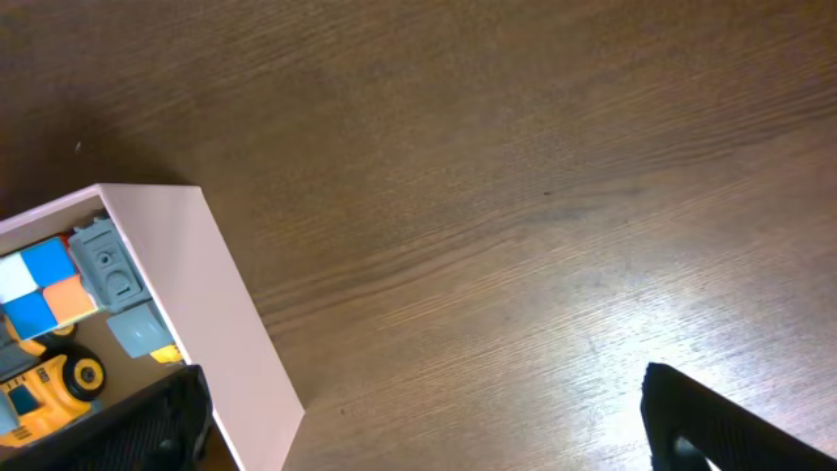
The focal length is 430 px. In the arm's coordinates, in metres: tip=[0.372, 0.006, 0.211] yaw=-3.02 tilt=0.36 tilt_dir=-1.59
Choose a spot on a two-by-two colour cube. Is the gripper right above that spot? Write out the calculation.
Two-by-two colour cube: at (45, 298)
Going straight down, the gripper lands at: (400, 258)
Error right in the picture ≈ -0.215 m
Error up in the picture ≈ -0.017 m
Picture right, in the arm's axes = (cos(yaw), sin(yaw)) = (cos(-3.02), sin(-3.02)) = (-0.993, -0.121)
Picture up, in the arm's axes = (-sin(yaw), cos(yaw)) = (0.121, -0.993)
Move = error right × picture right + error up × picture up = -0.215 × (-0.993, -0.121) + (-0.017) × (0.121, -0.993) = (0.211, 0.043) m
New position = tip + move = (0.372, 0.006) + (0.211, 0.043) = (0.583, 0.049) m
Length of the move = √(0.211² + 0.043²) = 0.215 m
Lined up (within 0.02 m)? 0.215 ≥ 0.02, so no
